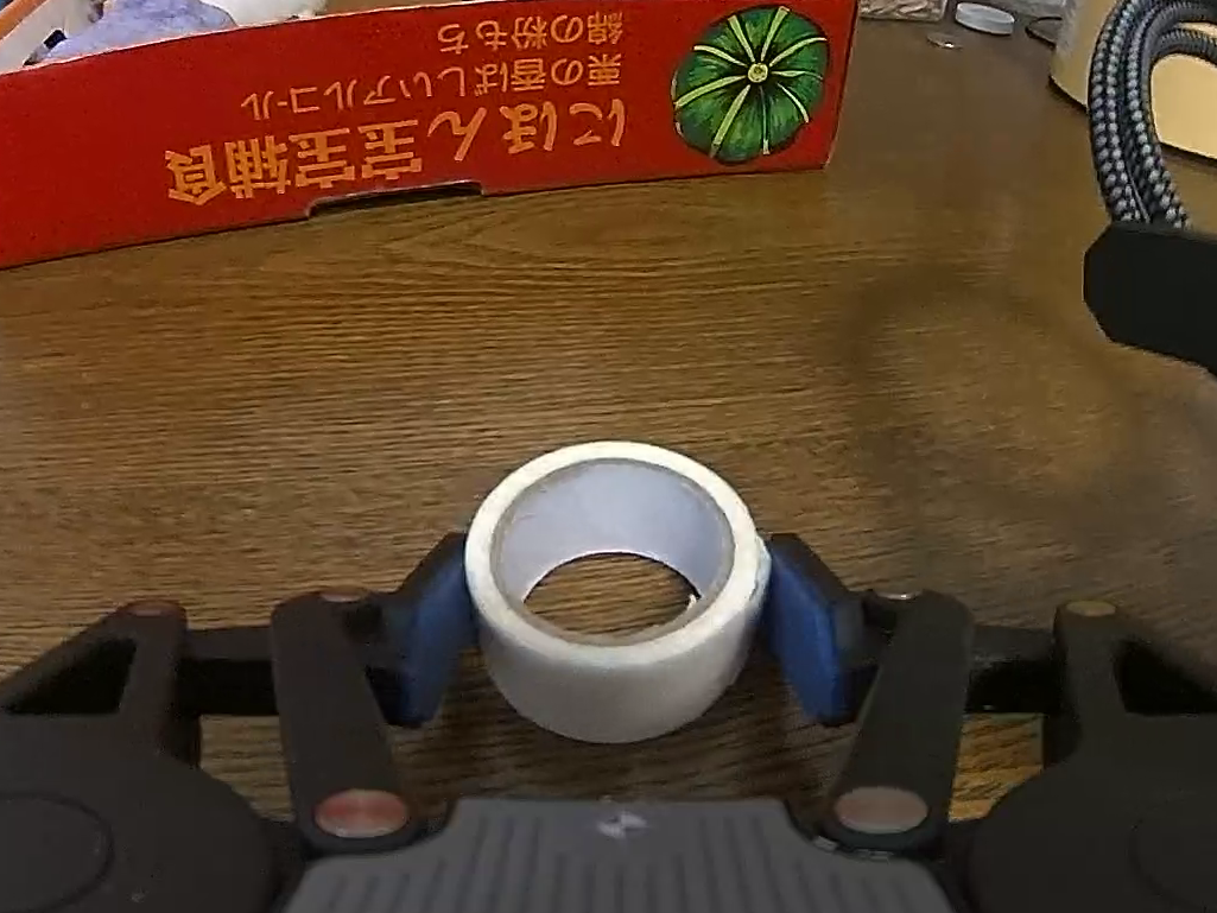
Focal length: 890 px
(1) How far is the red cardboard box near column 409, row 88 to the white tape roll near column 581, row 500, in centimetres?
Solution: 15.8 centimetres
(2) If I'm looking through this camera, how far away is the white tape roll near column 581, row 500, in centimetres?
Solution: 15.9 centimetres
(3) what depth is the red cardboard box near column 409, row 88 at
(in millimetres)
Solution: 261 millimetres
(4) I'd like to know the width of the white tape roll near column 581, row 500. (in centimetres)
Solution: 4.5 centimetres
